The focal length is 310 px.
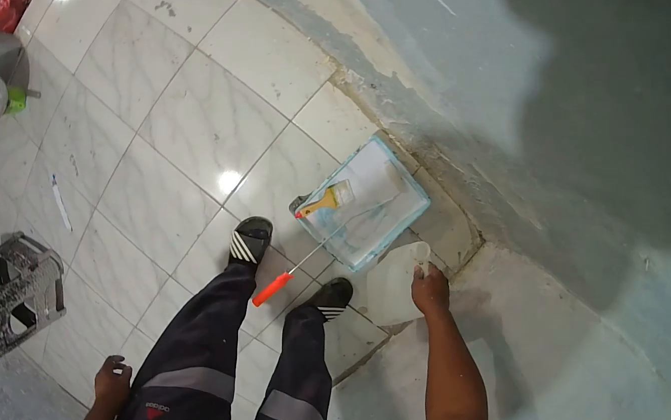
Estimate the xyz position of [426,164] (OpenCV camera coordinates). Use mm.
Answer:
(296, -148, 971)

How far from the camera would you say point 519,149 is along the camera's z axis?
448mm

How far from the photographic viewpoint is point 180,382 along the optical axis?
473mm

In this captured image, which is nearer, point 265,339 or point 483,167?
point 483,167

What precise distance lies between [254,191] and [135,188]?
1.445ft

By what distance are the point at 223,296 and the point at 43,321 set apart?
3.185ft

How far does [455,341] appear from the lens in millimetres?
482

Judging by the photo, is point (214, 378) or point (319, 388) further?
point (319, 388)

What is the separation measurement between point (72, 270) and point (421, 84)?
1436 mm

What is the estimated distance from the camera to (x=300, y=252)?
1005mm

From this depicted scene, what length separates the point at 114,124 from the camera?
846 millimetres

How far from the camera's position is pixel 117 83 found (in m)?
0.809

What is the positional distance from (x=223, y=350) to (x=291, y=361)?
202 mm

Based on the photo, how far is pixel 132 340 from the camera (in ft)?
3.423

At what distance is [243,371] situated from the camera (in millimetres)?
1137

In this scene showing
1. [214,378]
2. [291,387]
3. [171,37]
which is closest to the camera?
[214,378]

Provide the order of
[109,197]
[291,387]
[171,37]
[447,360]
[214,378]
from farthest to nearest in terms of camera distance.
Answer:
[109,197]
[171,37]
[291,387]
[214,378]
[447,360]

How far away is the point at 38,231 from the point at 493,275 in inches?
73.11

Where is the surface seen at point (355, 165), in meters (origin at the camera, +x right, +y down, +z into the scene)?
(0.060, -0.131, 0.925)

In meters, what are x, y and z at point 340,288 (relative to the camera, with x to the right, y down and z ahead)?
(0.021, 0.271, 1.058)

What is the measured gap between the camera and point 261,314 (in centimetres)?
106.8

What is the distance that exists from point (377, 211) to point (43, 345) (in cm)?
188.1
